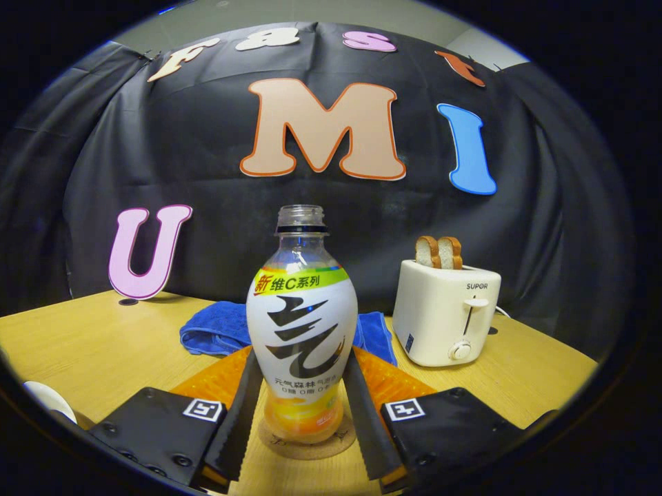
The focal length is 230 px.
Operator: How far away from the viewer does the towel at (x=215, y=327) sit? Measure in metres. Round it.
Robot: Roughly 0.29 metres.
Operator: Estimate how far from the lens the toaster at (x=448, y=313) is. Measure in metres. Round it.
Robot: Looks like 0.26 metres.
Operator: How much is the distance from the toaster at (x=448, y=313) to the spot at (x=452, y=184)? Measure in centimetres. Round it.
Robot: They're about 38 centimetres apart.
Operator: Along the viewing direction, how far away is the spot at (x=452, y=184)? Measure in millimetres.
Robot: 475 millimetres, roughly.
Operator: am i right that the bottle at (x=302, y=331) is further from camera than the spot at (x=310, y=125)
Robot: Nope.
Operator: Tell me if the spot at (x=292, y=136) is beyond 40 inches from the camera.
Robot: Nope.
